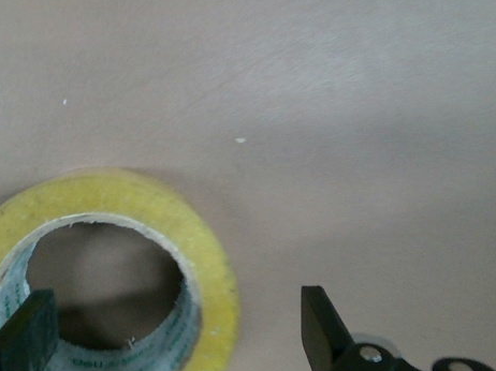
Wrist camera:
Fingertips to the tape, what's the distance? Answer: 3.0 centimetres.
